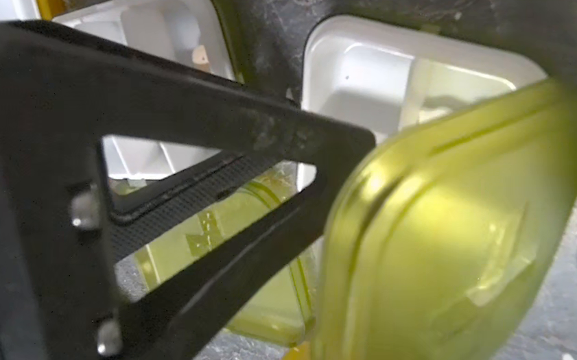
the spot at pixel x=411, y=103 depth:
12.3 cm
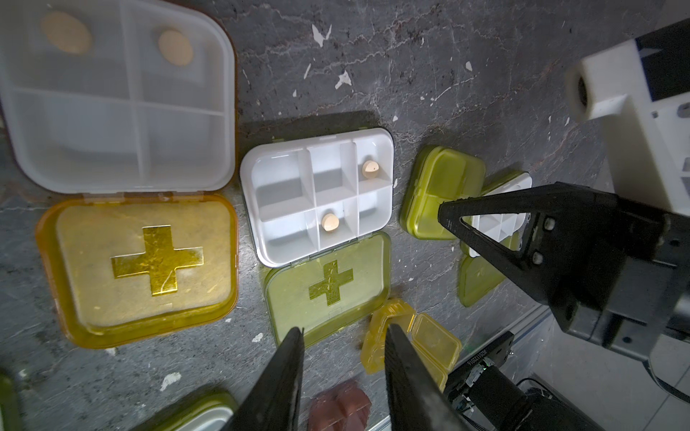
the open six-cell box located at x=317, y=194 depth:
13.8 cm
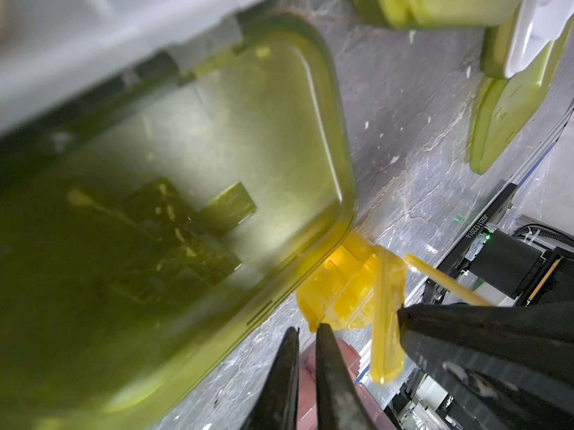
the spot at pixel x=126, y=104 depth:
4.0 cm
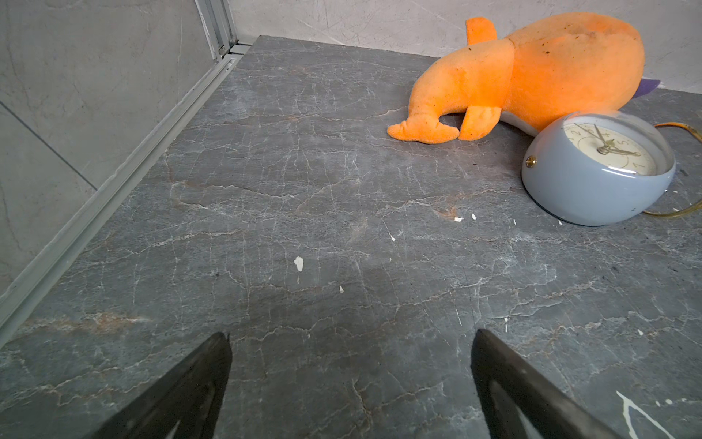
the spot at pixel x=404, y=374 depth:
13.8 cm
